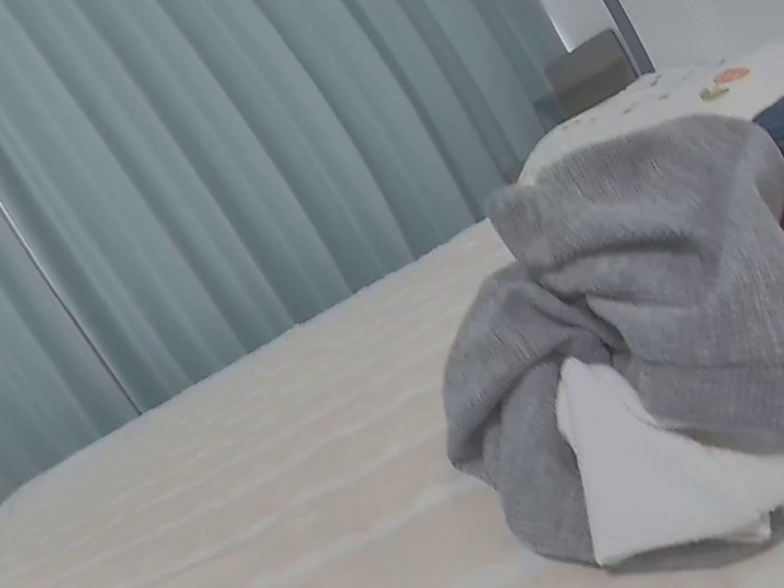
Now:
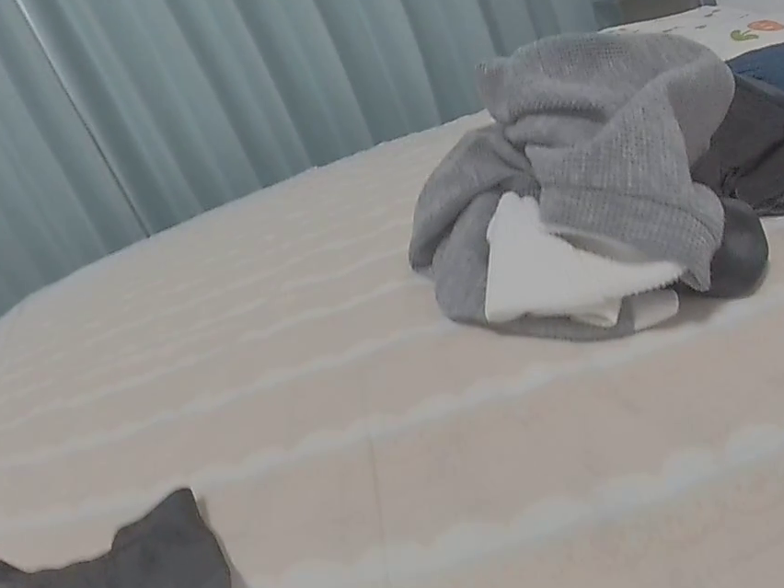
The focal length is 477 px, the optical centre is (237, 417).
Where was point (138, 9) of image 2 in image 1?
[104, 190]
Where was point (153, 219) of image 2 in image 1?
[143, 397]
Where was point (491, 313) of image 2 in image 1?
[604, 556]
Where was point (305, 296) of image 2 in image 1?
[323, 514]
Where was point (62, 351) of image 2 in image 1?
[49, 574]
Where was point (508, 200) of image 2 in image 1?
[573, 371]
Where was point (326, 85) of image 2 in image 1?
[295, 240]
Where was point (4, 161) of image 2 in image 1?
out of view
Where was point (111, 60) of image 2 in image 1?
[84, 242]
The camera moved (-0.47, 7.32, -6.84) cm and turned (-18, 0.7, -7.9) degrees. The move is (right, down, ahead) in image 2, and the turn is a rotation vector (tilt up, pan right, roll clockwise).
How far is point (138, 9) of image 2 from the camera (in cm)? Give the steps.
Same point in image 1: (104, 190)
Lens distortion: too large to triangulate
Depth by eye ≈ 111.1 cm
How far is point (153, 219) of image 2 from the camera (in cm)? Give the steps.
Same point in image 1: (143, 397)
Lens distortion: too large to triangulate
Depth by eye ≈ 152.5 cm
